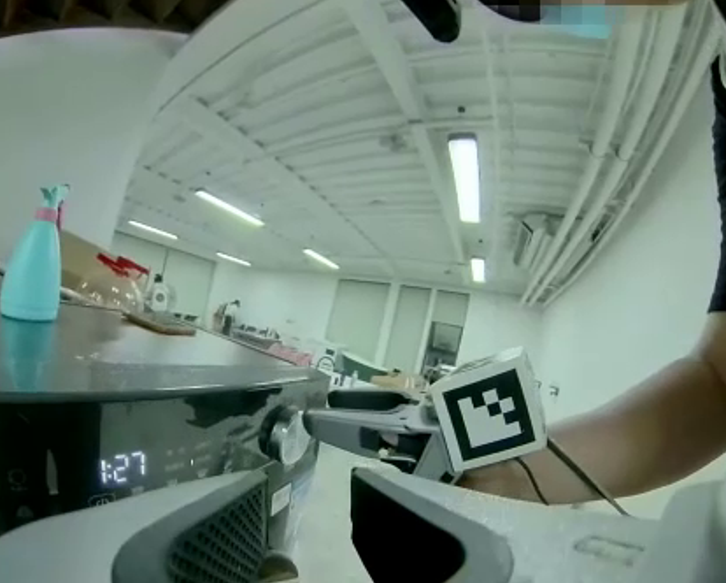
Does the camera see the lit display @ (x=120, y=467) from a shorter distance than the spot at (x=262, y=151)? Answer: yes
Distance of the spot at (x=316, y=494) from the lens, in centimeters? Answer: 159.3 cm
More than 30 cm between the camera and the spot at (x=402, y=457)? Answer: no
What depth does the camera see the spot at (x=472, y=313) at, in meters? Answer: 4.949 m
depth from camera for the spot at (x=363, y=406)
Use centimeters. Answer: 27.9 cm
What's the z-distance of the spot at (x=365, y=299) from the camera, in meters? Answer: 5.285 m
